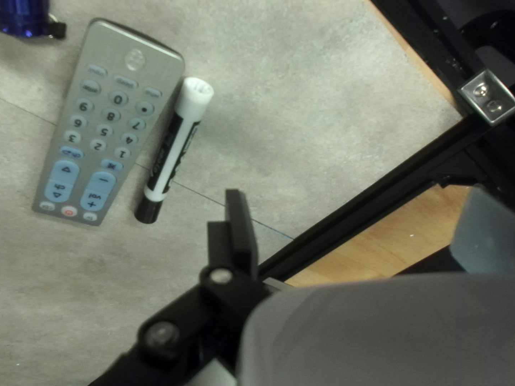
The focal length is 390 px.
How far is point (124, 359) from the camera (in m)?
0.093
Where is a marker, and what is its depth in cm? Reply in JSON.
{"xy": [195, 95], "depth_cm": 21.6}
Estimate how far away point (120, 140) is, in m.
0.223
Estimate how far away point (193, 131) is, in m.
0.235
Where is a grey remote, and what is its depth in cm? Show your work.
Location: (128, 70)
Edges: (61, 112), (145, 140)
Span in the image = √((145 - 61)² + (140 - 112)²) = 89 px
True span ≈ 4.7 cm
Depth = focal length · true span / span in the image = 390 · 4.7 / 89 = 20.6 cm
